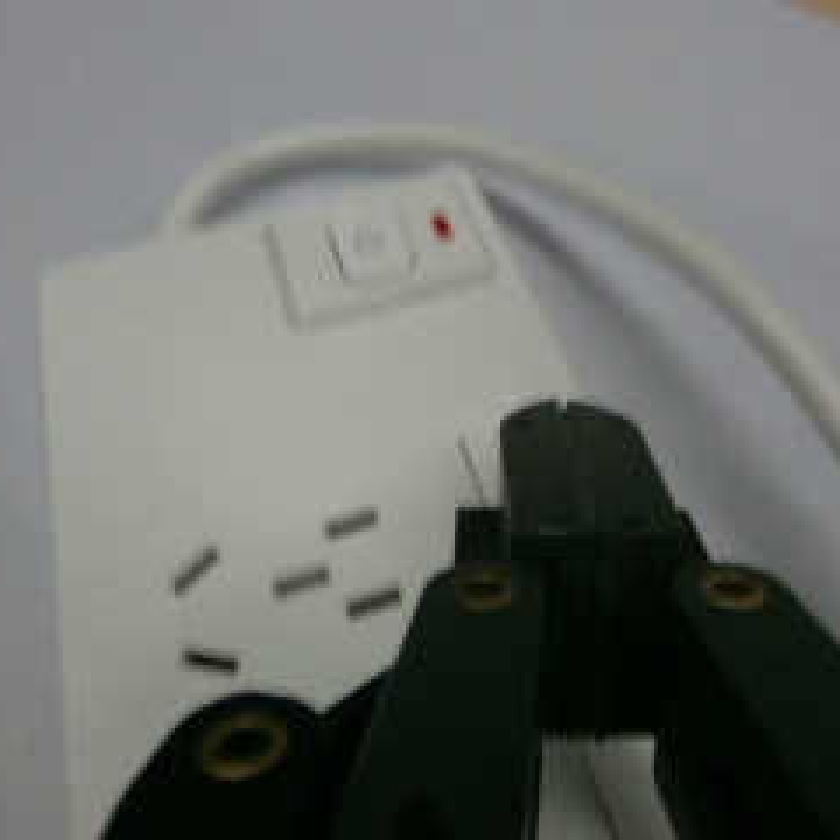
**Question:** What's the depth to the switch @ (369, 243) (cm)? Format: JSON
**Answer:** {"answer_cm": 14}

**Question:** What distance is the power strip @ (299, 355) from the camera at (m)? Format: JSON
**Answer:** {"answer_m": 0.13}

